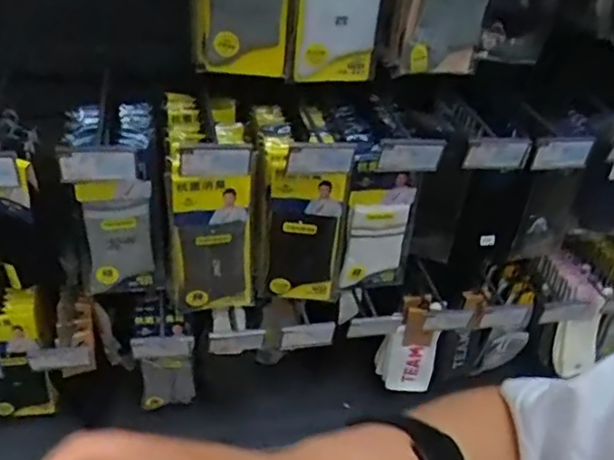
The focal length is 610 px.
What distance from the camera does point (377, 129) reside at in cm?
87.1

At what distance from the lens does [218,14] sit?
0.71 metres

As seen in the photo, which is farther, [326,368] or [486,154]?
[326,368]

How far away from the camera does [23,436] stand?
1.05m

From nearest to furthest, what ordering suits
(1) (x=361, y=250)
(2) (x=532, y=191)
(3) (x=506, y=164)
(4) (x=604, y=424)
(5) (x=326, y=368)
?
(4) (x=604, y=424) → (3) (x=506, y=164) → (1) (x=361, y=250) → (2) (x=532, y=191) → (5) (x=326, y=368)

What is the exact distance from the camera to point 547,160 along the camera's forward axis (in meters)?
0.79

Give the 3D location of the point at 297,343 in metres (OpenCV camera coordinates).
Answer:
(-0.014, 0.172, 0.925)

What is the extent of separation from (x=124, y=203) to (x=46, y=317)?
250 mm

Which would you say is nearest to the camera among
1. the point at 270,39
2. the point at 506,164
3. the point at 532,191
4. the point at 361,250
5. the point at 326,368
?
the point at 270,39

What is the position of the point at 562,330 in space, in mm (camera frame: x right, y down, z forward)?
(492, 194, 1176)

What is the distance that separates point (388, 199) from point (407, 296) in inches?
9.90

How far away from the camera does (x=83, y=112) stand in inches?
33.16

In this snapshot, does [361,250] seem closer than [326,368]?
Yes

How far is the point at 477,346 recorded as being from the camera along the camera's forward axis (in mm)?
1174

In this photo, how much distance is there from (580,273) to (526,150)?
0.55m

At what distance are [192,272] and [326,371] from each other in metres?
0.46

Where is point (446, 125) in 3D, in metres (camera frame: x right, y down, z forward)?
(0.204, -0.154, 0.899)

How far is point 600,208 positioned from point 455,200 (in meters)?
0.29

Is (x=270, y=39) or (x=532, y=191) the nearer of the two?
(x=270, y=39)

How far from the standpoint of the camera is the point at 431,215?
104.1 cm

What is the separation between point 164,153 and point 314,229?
0.22 meters

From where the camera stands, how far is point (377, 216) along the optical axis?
2.897 feet

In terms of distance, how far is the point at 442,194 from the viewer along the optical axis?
3.286 feet
